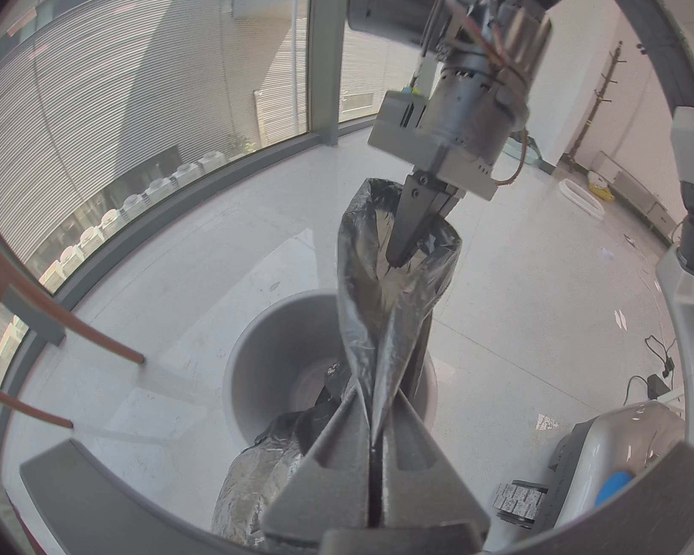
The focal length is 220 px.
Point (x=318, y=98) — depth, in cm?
Approx. 92.3 centimetres.
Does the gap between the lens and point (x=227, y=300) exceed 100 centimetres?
No.
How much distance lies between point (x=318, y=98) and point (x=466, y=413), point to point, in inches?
Approx. 53.8 inches.
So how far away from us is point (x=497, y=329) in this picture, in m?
Approx. 0.506 metres.
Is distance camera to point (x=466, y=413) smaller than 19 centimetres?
No.
